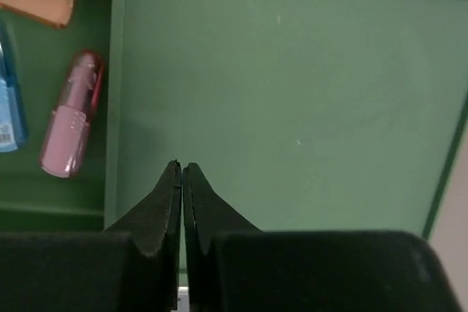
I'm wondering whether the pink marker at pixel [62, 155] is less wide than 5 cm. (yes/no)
Yes
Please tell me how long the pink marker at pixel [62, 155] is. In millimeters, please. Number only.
84
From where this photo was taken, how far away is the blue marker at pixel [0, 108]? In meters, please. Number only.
0.224
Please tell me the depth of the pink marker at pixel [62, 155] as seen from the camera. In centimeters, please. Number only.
23.5
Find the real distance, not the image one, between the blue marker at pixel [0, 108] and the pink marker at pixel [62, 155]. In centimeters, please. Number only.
4.7
